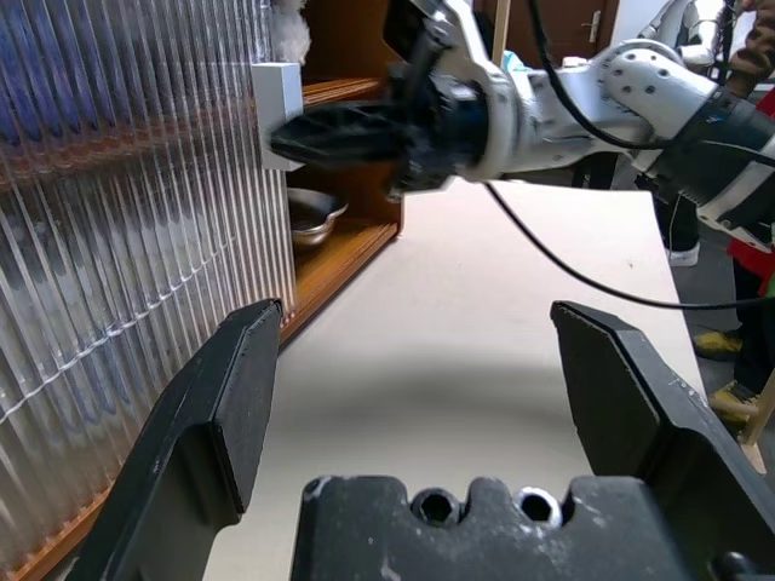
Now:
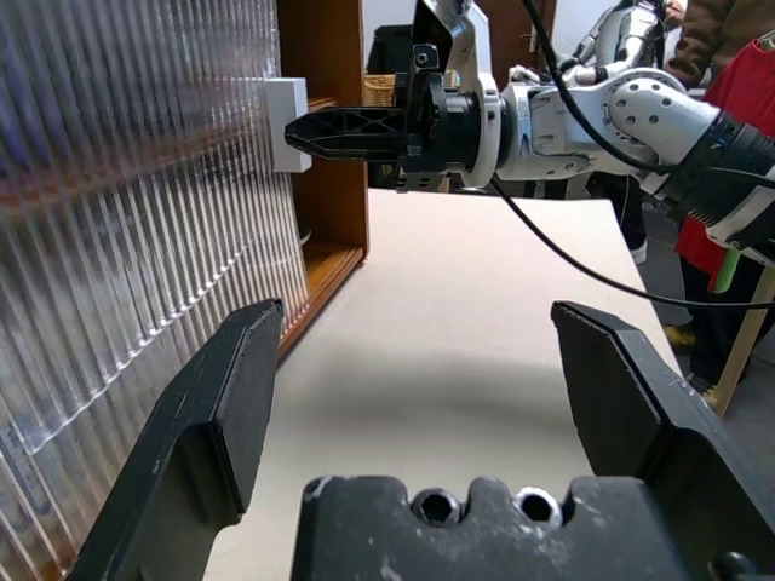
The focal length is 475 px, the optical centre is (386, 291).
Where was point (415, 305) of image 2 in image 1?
[441, 281]
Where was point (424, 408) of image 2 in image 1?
[437, 372]
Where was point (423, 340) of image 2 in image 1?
[444, 312]
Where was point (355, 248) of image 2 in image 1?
[389, 224]
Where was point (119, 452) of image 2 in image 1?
[159, 378]
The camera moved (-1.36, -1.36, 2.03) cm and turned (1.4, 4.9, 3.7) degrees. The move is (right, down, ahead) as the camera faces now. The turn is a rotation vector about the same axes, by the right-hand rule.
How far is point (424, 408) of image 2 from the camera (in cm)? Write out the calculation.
Match in image 1: (437, 372)
Lens distortion: small
With the camera's turn undone = (437, 372) rotated by (-1.4, -4.9, -3.7) degrees = (402, 381)
Parallax in y = 381 − 408 = -27 px
Pixels from centre = 381 − 291 = 90 px
Depth = (focal length × move down − pixels from centre × move ahead) ÷ parallax = (475 × (-1.36) − 90 × 2.03) ÷ (-27) = (-646 − 182.7) ÷ (-27) = -828.7 ÷ (-27) = 30.7 cm
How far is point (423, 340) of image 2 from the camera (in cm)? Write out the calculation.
Match in image 1: (444, 312)
Lens distortion: small
With the camera's turn undone = (444, 312) rotated by (-1.4, -4.9, -3.7) degrees = (405, 321)
Parallax in y = 321 − 340 = -19 px
Pixels from centre = 321 − 291 = 30 px
Depth = (focal length × move down − pixels from centre × move ahead) ÷ parallax = (475 × (-1.36) − 30 × 2.03) ÷ (-19) = (-646 − 60.9) ÷ (-19) = -706.9 ÷ (-19) = 37.2 cm
